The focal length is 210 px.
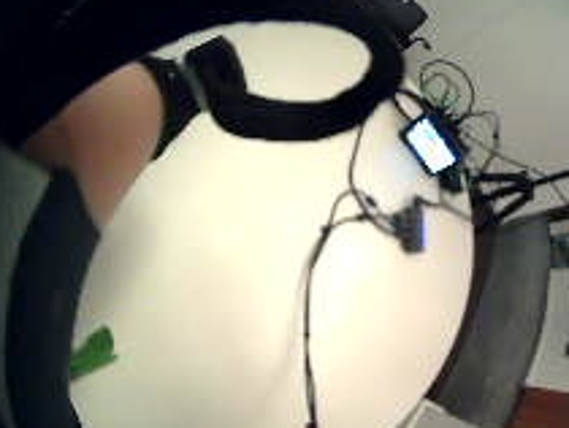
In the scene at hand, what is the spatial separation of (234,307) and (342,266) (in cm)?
17.7

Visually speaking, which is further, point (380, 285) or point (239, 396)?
point (380, 285)

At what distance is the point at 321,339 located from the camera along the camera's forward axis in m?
0.270

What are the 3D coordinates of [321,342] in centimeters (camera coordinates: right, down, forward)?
(5.5, 19.4, 26.9)

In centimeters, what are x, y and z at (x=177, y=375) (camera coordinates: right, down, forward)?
(-16.1, 22.3, 21.5)

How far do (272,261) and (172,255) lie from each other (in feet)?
0.476

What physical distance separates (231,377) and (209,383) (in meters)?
0.034

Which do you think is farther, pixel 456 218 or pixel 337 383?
pixel 456 218

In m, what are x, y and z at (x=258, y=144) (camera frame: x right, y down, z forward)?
(-0.043, -0.115, 0.338)

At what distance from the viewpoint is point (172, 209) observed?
0.283 metres

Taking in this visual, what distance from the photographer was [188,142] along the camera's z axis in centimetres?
31.7

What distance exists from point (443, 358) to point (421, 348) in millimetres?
89

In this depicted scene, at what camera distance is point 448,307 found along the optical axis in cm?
32.7

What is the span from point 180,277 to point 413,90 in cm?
71.5

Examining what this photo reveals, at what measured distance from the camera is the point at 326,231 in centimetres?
30.9

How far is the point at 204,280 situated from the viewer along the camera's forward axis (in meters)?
0.265

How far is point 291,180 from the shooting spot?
0.331 metres

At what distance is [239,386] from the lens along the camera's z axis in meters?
0.227

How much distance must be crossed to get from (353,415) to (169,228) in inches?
17.18

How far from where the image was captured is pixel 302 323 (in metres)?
0.272

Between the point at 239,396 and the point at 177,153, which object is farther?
the point at 177,153
